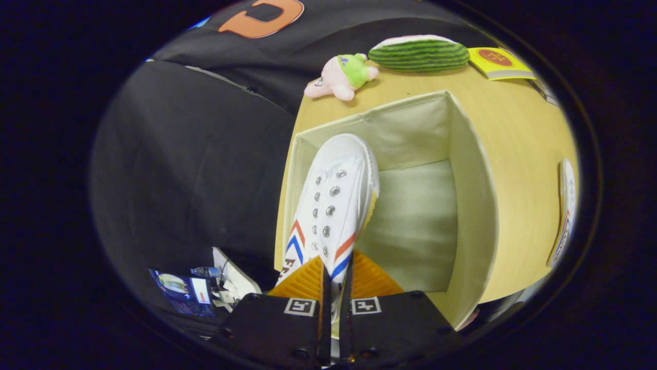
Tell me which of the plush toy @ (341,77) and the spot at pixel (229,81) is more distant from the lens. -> Farther: the spot at pixel (229,81)
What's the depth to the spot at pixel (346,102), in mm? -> That's 441 mm.
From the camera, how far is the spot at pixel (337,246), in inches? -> The depth is 4 in.
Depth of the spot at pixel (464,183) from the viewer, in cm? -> Roughly 15 cm from the viewpoint.
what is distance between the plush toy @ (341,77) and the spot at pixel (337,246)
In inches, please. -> Around 18 in.
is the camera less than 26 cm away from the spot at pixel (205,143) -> no
